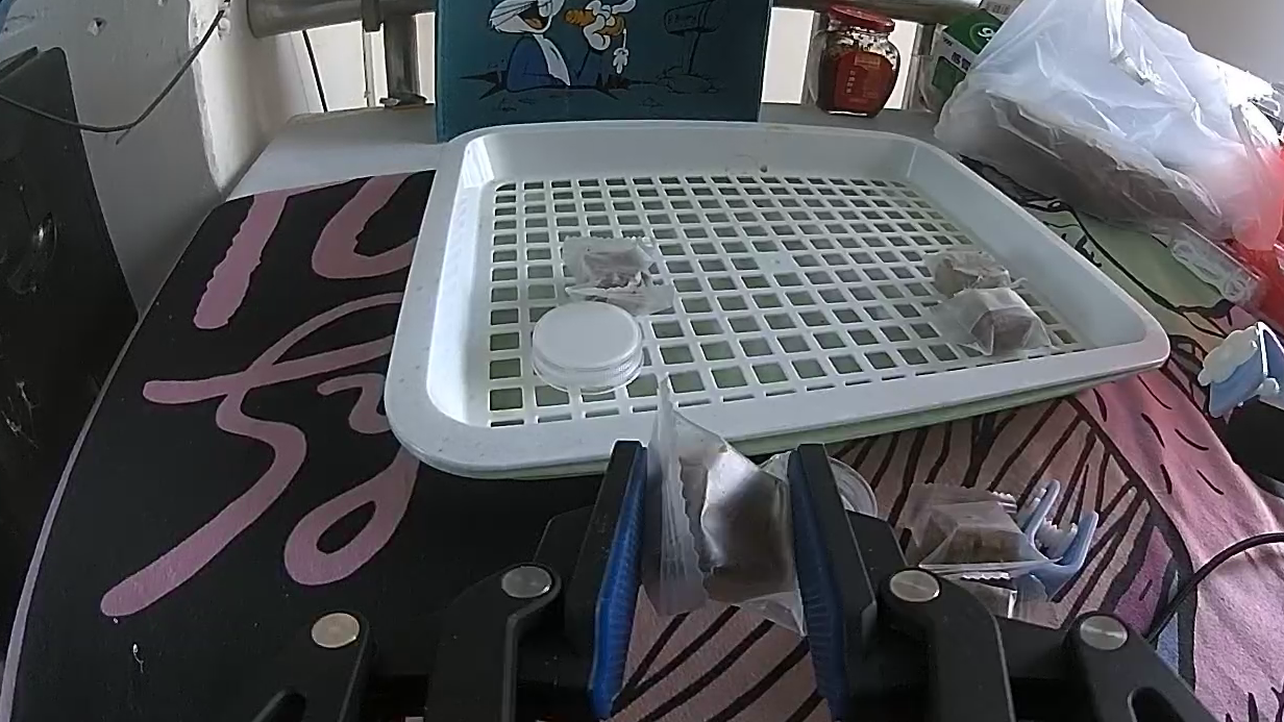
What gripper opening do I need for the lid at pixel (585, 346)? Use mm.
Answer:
approx. 38 millimeters
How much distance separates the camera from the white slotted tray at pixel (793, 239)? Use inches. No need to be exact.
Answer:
approx. 13 inches
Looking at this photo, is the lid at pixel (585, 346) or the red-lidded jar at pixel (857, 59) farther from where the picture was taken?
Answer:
the red-lidded jar
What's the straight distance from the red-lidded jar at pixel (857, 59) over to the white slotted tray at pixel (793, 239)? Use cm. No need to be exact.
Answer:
approx. 31 centimeters
